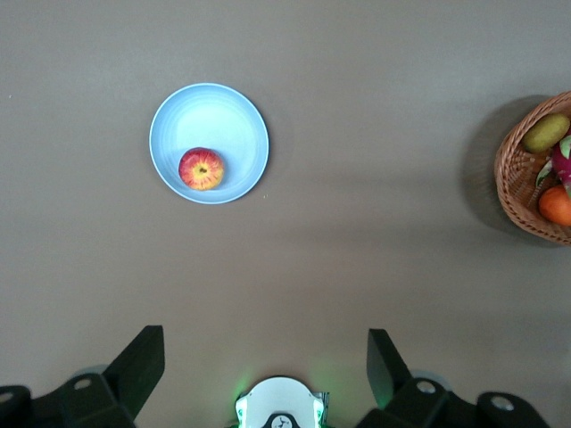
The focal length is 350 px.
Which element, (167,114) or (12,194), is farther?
(12,194)

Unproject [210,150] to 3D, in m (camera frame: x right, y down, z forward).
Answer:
(-0.127, -0.110, 0.563)

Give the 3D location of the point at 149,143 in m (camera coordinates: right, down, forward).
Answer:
(-0.242, -0.130, 0.599)

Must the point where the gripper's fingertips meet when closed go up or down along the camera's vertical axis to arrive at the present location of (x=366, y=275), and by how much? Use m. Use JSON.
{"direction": "down", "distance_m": 0.050}

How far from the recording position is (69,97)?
0.576 m

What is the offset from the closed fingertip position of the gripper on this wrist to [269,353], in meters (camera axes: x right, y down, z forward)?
(-0.028, 0.221, 0.556)

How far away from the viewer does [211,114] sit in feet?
1.925

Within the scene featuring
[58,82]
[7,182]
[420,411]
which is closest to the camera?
[420,411]

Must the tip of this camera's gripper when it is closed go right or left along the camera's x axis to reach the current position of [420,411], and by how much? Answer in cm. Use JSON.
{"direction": "right", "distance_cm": 4.6}

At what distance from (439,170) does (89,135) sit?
0.623 meters

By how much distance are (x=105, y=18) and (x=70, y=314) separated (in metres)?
0.548

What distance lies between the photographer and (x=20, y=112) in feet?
1.904

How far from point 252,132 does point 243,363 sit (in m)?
0.472

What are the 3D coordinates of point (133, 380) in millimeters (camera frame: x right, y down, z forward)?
(-55, 57, 121)

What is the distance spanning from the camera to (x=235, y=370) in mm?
728

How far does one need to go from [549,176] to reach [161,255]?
28.13 inches

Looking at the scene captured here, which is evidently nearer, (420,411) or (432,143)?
(420,411)

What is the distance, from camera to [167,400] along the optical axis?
744mm

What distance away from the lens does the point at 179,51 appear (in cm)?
56.3

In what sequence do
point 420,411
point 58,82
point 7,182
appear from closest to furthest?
point 420,411, point 58,82, point 7,182

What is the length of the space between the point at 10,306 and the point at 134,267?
10.35 inches

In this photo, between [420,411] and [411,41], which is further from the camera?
[411,41]

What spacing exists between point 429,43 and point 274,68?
0.262m

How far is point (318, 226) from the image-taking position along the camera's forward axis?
650 millimetres

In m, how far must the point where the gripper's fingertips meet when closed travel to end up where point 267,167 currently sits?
0.479

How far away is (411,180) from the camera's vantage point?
0.632 metres

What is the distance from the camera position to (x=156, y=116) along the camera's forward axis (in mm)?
563
